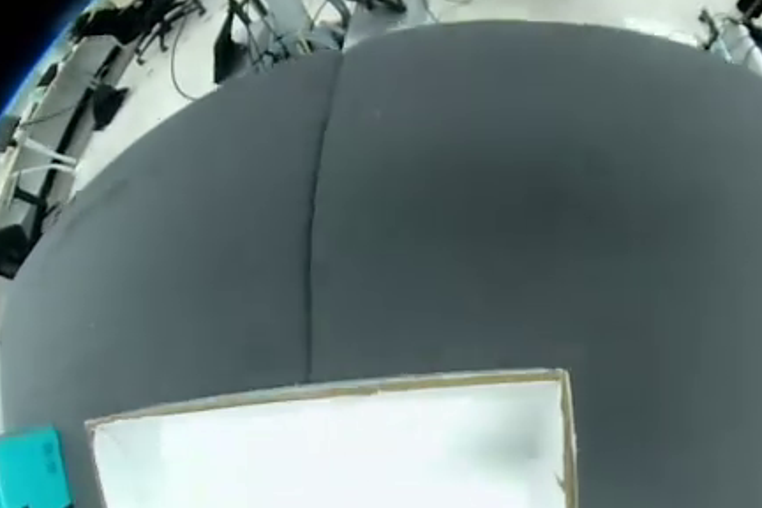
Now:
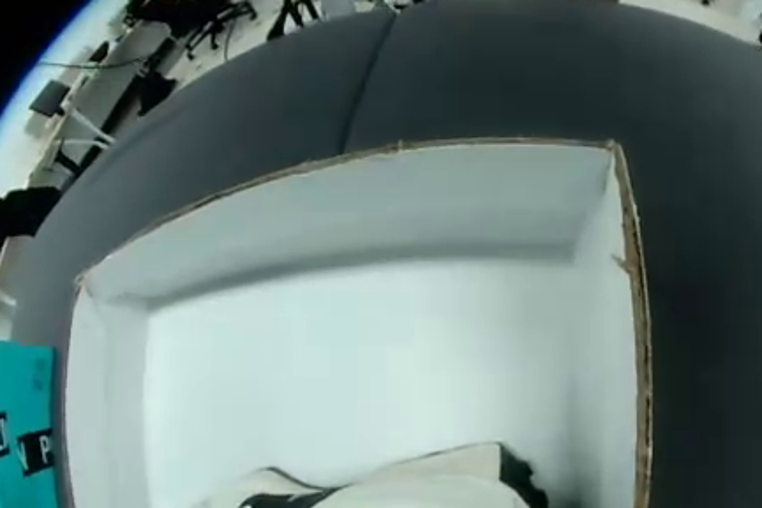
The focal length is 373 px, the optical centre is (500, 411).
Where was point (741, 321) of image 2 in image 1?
[686, 415]
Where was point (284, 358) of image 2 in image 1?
[302, 474]
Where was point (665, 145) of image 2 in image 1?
[630, 234]
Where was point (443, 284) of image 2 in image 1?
[426, 415]
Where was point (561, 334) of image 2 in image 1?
[526, 452]
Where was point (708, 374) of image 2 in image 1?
[650, 466]
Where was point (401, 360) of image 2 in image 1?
[400, 478]
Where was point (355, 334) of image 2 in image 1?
[359, 457]
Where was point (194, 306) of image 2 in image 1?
[204, 420]
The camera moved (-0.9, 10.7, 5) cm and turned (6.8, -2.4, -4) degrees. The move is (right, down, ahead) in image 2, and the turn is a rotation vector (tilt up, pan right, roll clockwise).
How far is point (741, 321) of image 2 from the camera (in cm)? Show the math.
Match in image 1: (686, 415)
Lens distortion: too large to triangulate
Depth ≈ 21.2 cm
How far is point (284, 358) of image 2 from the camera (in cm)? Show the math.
Match in image 1: (302, 474)
Lens distortion: too large to triangulate
Depth ≈ 21.8 cm
